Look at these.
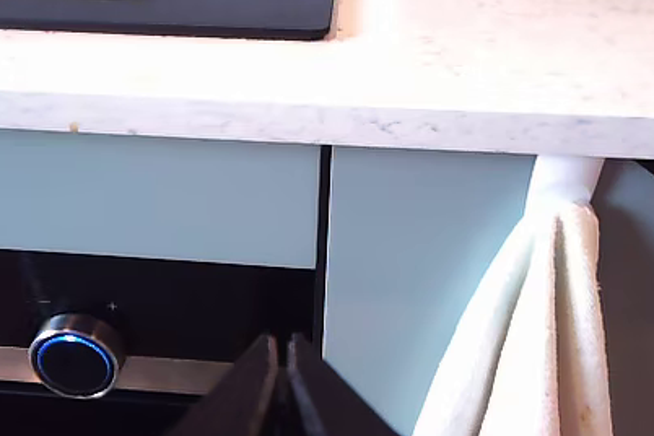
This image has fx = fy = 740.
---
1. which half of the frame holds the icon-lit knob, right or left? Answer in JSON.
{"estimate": "left"}
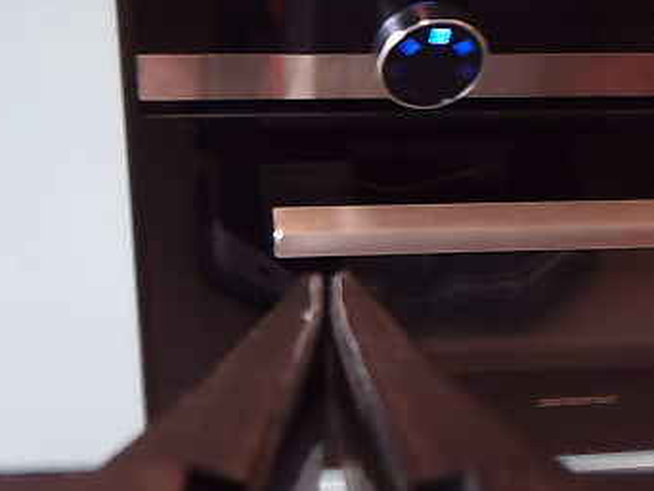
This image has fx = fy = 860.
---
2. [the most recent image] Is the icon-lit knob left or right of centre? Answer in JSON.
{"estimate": "right"}
